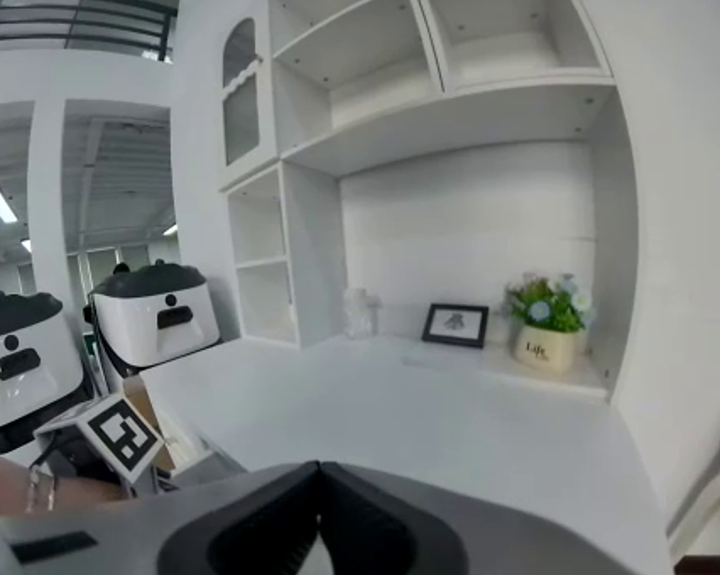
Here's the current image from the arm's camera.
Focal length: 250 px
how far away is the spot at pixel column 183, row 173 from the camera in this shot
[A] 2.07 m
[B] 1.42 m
[B] 1.42 m
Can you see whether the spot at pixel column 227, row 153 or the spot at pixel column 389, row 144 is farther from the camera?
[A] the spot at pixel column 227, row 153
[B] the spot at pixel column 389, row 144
[A] the spot at pixel column 227, row 153
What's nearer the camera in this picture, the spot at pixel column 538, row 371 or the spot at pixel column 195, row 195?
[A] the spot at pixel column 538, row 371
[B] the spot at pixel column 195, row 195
[A] the spot at pixel column 538, row 371
